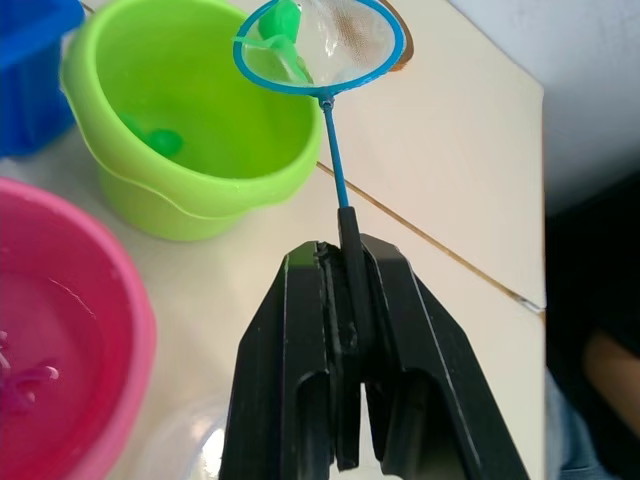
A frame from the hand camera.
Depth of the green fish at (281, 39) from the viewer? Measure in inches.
6.5
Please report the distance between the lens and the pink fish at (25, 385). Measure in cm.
16.6
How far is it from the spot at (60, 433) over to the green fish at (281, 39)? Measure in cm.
19.1
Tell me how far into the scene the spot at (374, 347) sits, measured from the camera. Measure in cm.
6.5
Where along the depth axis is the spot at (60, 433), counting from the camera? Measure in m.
0.163
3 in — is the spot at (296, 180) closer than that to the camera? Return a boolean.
False
